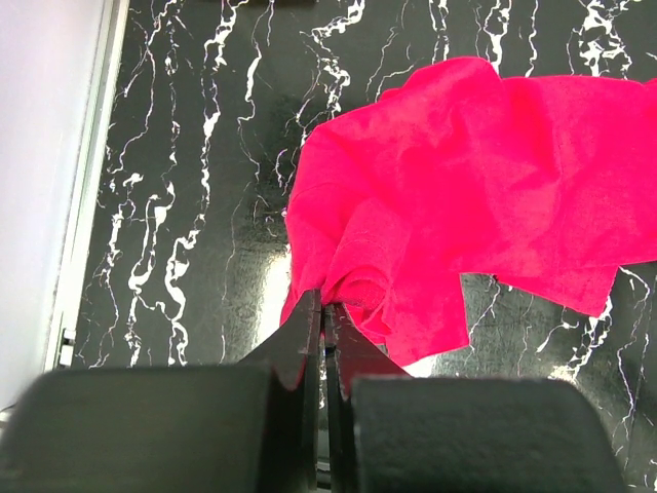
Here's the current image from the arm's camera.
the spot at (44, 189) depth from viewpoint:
42.5 cm
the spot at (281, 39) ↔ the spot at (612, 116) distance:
34.1 cm
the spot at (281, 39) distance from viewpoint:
42.1 cm
